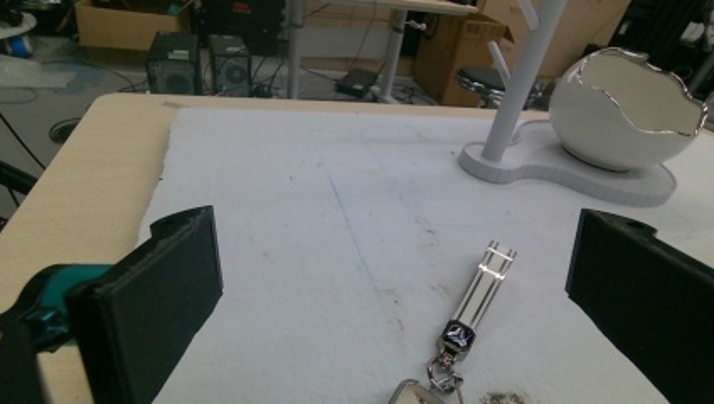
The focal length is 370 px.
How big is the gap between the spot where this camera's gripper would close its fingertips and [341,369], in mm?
101

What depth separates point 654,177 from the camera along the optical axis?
39.1cm

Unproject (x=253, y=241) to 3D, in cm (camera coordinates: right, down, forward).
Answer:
(-6.8, 2.6, 24.0)

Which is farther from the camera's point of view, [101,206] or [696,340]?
[101,206]

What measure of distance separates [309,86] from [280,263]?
2.23 meters

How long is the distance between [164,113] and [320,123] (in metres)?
0.17

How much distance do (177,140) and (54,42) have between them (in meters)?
2.83

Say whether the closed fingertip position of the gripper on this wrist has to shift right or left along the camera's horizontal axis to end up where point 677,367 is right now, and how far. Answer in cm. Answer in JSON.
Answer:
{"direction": "right", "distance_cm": 4.6}

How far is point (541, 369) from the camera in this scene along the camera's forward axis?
0.641ft

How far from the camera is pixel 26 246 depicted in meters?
0.23

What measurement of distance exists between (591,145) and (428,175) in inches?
6.76

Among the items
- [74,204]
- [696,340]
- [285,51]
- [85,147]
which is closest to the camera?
[696,340]

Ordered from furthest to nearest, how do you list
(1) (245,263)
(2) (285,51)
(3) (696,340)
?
(2) (285,51) > (1) (245,263) > (3) (696,340)

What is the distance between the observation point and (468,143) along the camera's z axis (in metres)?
0.38

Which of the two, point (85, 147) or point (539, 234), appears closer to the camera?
point (539, 234)

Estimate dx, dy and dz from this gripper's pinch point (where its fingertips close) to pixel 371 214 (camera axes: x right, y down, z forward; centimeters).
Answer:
(0.1, 0.2, 16.9)

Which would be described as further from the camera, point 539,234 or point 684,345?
point 539,234

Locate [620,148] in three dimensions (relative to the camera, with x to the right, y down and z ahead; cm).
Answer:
(25.3, -5.1, 34.9)

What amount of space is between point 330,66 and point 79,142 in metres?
2.40

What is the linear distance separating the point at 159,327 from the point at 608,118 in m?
0.40

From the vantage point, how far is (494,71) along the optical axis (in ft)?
4.95

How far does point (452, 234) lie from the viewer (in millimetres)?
277

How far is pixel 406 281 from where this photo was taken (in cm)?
23.1

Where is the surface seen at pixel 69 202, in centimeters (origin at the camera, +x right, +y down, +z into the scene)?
(-21.3, 0.1, 26.9)

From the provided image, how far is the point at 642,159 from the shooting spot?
0.35 metres

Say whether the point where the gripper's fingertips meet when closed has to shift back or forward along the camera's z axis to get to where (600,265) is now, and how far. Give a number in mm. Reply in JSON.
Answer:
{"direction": "back", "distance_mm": 33}

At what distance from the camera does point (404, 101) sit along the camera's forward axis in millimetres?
2339
